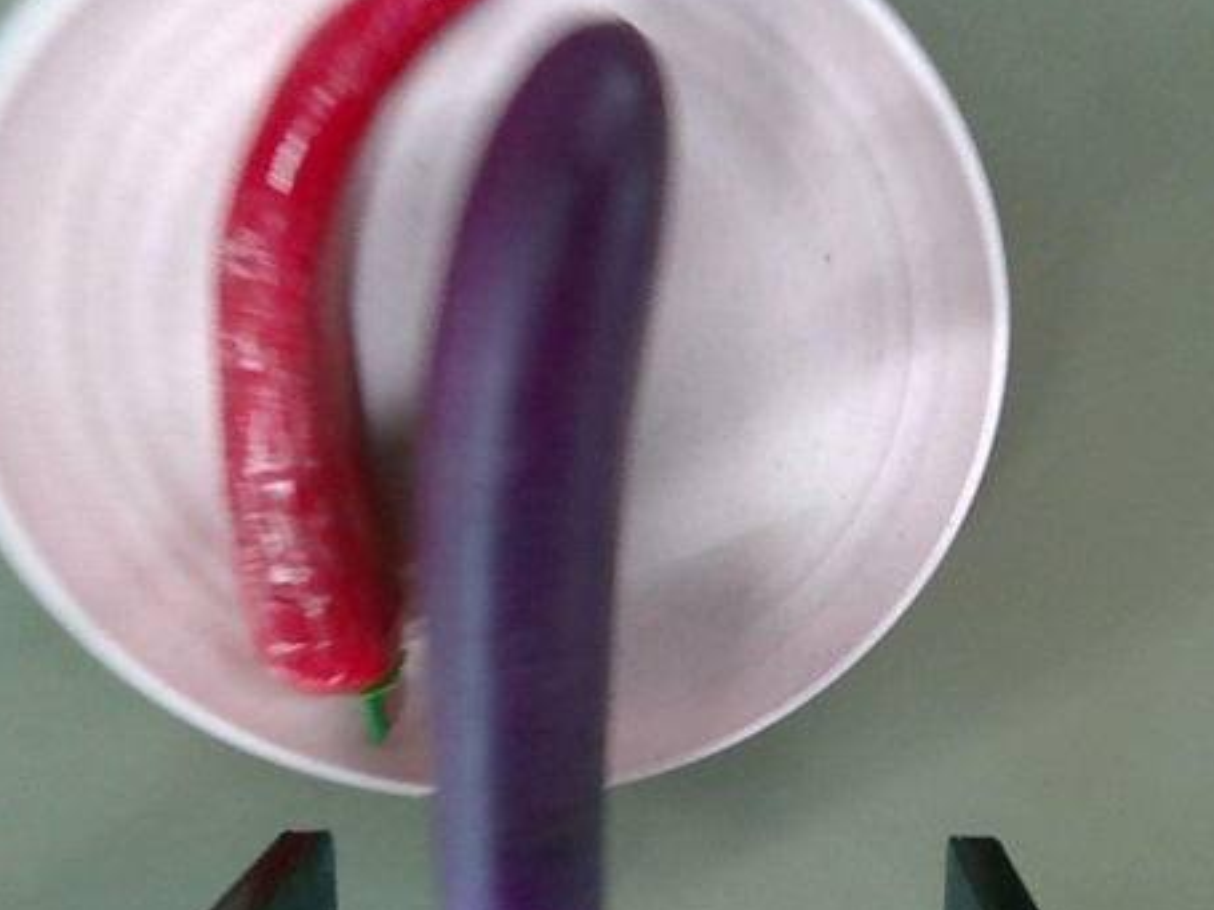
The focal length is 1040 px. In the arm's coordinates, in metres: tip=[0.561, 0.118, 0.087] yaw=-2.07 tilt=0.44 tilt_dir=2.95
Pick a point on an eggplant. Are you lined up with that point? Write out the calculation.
Eggplant: pixel (532, 374)
Where the gripper would land: (622, 662)
Error right in the image ≈ -0.012 m
Error up in the image ≈ 0.063 m
Image right, in the arm's axes = (cos(yaw), sin(yaw)) = (cos(-2.07), sin(-2.07)) = (-0.479, -0.878)
Image up, in the arm's axes = (-sin(yaw), cos(yaw)) = (0.878, -0.479)
Move = error right × image right + error up × image up = -0.012 × (-0.479, -0.878) + 0.063 × (0.878, -0.479) = (0.061, -0.020) m
Target = tip + move = (0.561, 0.118) + (0.061, -0.020) = (0.622, 0.098) m
Length of the move = √(0.061² + (-0.020)²) = 0.064 m
Lined up (within 0.02 m)? 0.064 ≥ 0.02, so no
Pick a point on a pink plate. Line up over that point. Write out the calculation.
Pink plate: pixel (823, 388)
Where the gripper would land: (622, 662)
Error right in the image ≈ 0.051 m
Error up in the image ≈ 0.036 m
Image right, in the arm's axes = (cos(yaw), sin(yaw)) = (cos(-2.07), sin(-2.07)) = (-0.479, -0.878)
Image up, in the arm's axes = (-sin(yaw), cos(yaw)) = (0.878, -0.479)
Move = error right × image right + error up × image up = 0.051 × (-0.479, -0.878) + 0.036 × (0.878, -0.479) = (0.007, -0.062) m
Target = tip + move = (0.561, 0.118) + (0.007, -0.062) = (0.568, 0.056) m
Length of the move = √(0.007² + (-0.062)²) = 0.062 m
Lined up to begin with (within 0.02 m)? 0.062 ≥ 0.02, so no
